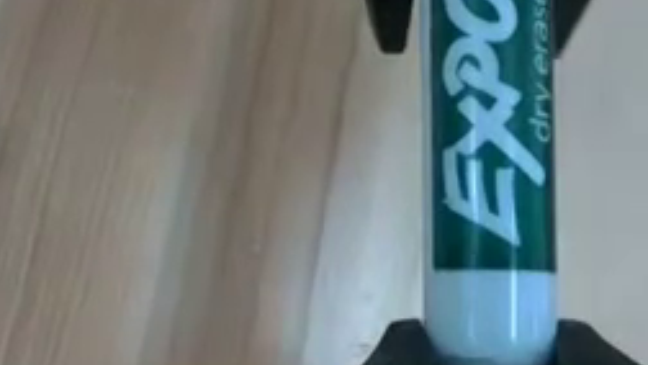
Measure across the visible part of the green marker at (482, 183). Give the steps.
Physical size ≈ 1.5 cm
Endpoints: (427, 184), (550, 182)
Size in the image = √((550 − 427)² + (184 − 182)²) = 123 px
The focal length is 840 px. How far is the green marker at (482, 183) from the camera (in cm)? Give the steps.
Depth = focal length × physical size / size in the image = 840 × 1.5 / 123 = 10.2 cm
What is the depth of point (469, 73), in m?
0.10
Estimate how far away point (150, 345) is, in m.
0.17
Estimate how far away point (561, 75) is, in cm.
21.9
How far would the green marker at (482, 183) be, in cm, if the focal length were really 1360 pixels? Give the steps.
Depth = focal length × physical size / size in the image = 1360 × 1.5 / 123 = 16.6 cm
